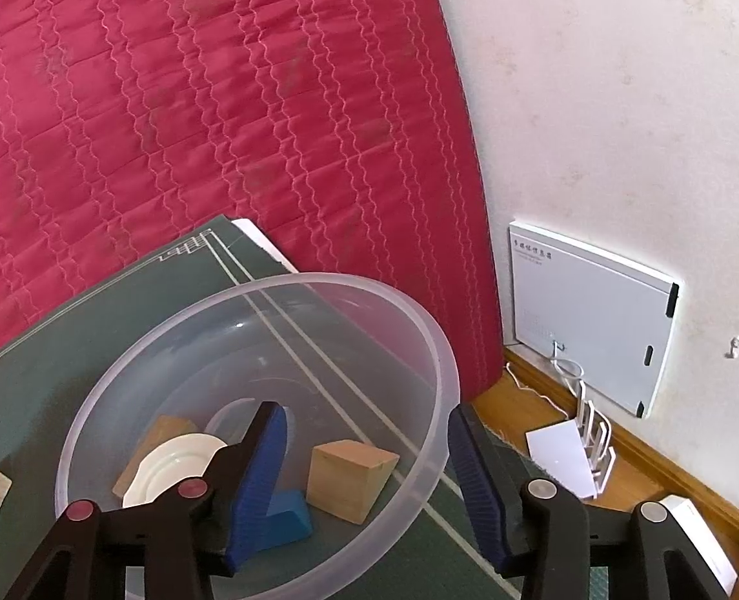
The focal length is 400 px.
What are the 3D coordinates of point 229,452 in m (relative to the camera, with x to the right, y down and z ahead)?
(-0.034, 0.037, 0.088)

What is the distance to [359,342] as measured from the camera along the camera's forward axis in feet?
0.81

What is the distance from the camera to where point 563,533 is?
5.9cm

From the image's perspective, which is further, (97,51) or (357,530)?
(97,51)

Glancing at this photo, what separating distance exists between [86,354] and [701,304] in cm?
84.6

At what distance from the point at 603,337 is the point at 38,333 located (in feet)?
3.21

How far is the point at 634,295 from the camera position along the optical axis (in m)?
0.59

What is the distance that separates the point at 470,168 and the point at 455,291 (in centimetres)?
27.4

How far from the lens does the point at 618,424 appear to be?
750 mm

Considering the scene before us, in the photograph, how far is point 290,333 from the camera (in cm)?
27.2

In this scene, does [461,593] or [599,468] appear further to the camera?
[599,468]

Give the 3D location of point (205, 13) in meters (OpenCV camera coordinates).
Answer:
(-0.244, -0.433, 0.448)

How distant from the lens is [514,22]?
0.54 metres

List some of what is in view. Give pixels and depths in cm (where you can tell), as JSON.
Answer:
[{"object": "clear bowl", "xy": [428, 348]}, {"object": "pale wall", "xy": [686, 97]}, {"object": "white saucer", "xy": [172, 464], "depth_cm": 16.7}, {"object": "tan block", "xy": [354, 481], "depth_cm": 15.1}]

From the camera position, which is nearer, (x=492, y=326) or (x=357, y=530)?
(x=357, y=530)

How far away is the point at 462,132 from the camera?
744 mm

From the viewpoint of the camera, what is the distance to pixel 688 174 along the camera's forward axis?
0.42 meters

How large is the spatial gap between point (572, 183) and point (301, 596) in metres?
0.73
